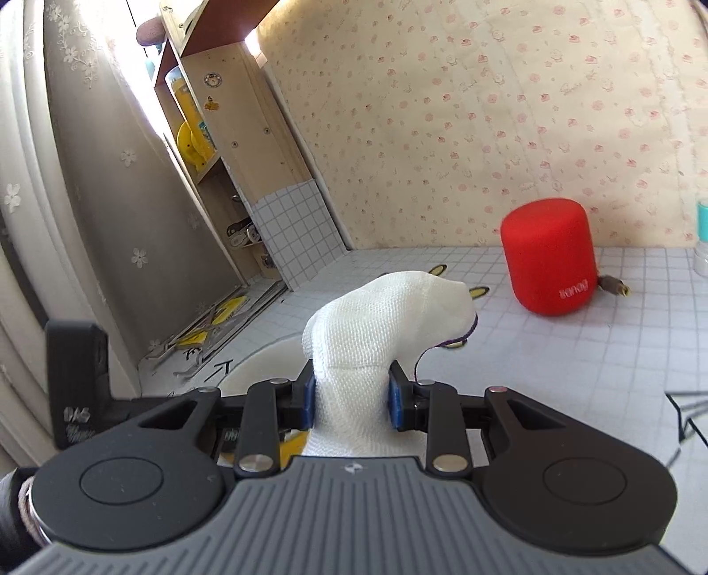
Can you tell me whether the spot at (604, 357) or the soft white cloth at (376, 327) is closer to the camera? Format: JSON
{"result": "soft white cloth at (376, 327)"}
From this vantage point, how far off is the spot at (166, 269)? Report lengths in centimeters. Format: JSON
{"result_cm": 58.6}
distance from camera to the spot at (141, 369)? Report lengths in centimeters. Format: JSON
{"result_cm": 53.5}
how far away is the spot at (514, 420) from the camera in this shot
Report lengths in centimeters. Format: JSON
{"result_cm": 6.8}
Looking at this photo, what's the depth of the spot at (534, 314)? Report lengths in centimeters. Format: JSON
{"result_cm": 25.3}
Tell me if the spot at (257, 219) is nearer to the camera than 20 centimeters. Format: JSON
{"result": false}
